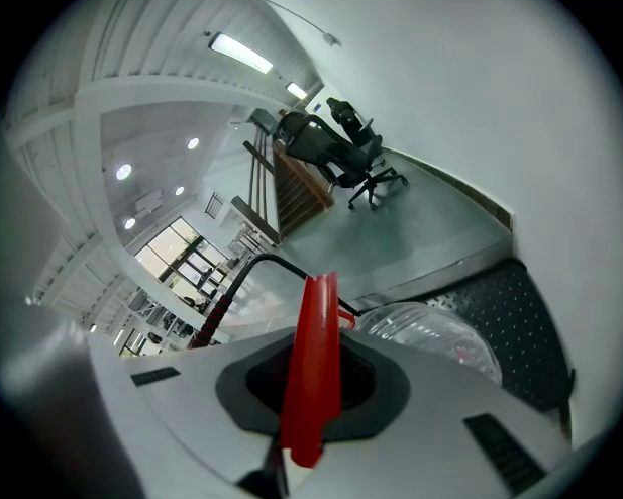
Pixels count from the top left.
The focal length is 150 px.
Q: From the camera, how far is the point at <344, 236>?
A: 1.45 m
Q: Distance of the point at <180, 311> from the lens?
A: 2.18 m
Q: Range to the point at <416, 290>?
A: 0.64 m
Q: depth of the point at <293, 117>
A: 0.93 m
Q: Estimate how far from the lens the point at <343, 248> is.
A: 1.31 m
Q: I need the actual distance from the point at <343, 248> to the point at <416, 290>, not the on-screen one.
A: 0.74 m
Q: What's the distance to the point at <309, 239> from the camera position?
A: 2.13 m
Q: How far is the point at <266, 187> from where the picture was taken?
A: 3.84 m
